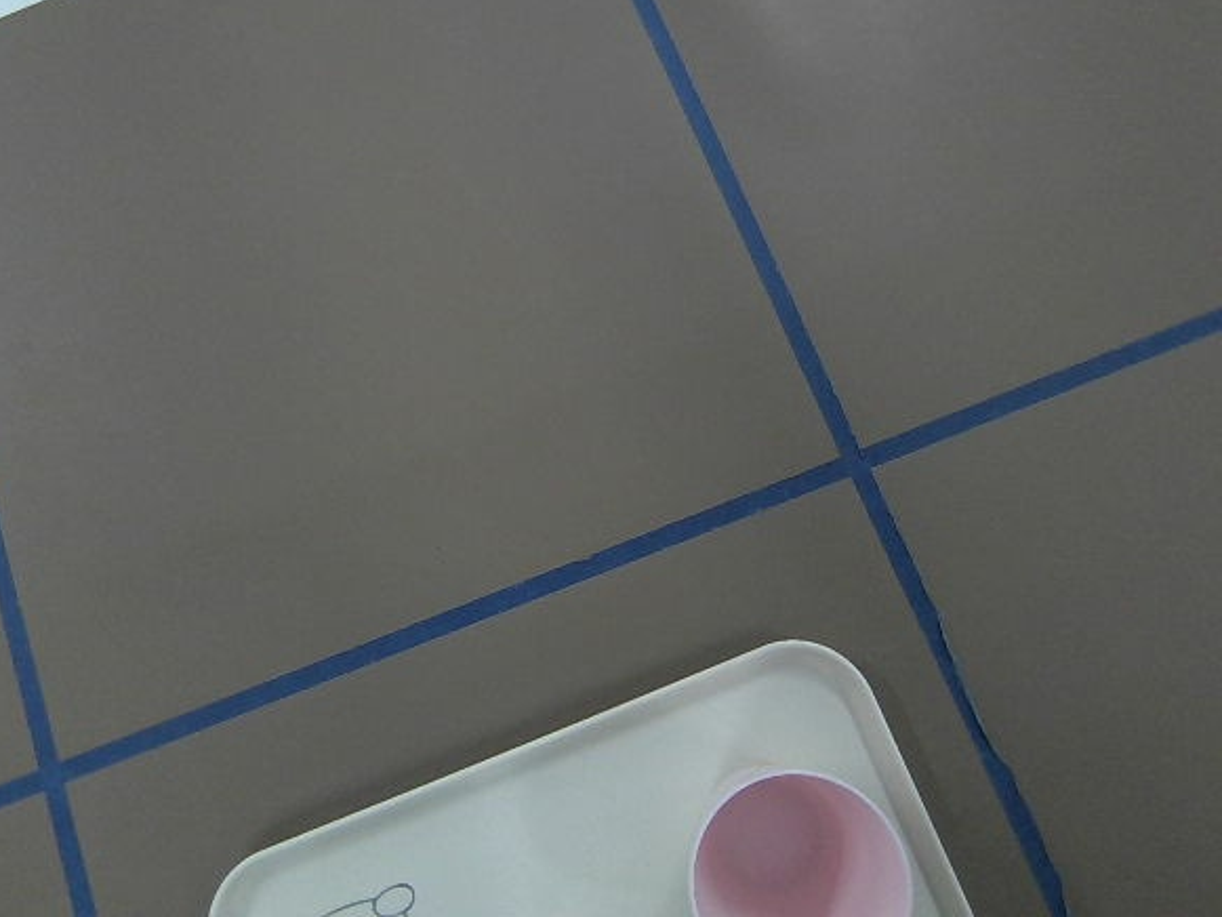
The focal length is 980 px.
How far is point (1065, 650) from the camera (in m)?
0.43
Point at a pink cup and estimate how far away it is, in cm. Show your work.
Pixel: (793, 844)
Edges: (697, 843), (901, 843)
Apparent size = 901 - 697 = 204 px
Real size ≈ 8.6 cm
Distance from the camera = focal length × real size / apparent size = 980 × 8.6 / 204 = 41.3 cm
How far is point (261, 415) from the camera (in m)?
0.48
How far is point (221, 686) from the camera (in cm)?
45.6
